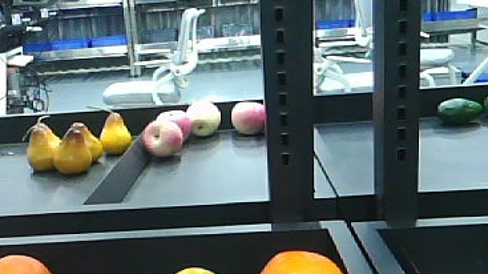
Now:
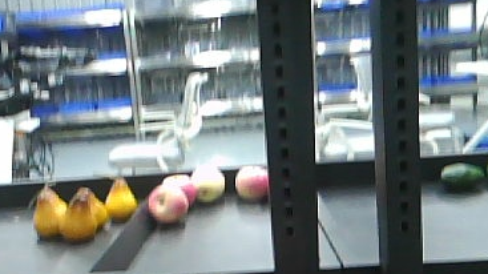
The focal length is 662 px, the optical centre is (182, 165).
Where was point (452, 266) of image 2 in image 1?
[447, 195]
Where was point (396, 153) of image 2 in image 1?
[396, 80]
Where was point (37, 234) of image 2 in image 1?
[32, 168]
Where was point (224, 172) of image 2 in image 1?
[219, 106]
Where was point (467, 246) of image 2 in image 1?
[462, 178]
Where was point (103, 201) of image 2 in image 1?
[97, 136]
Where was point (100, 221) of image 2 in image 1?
[95, 155]
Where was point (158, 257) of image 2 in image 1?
[153, 189]
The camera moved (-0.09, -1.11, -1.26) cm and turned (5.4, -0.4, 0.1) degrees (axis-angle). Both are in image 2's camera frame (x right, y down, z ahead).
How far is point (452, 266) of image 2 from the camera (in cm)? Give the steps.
Match in image 1: (447, 195)
Lens distortion: small
Without the rotation = (447, 195) rotated by (-5.4, 0.4, -0.1) degrees = (455, 258)
Shift in y = 258 - 266 = -8 px, too small to triangulate
Depth ≈ 85.0 cm
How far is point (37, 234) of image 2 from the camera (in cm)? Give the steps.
Match in image 1: (32, 168)
Lens distortion: small
Without the rotation = (32, 168) rotated by (-5.4, 0.4, -0.1) degrees = (36, 231)
Shift in y = 231 - 234 = -3 px, too small to triangulate
Depth ≈ 138.0 cm
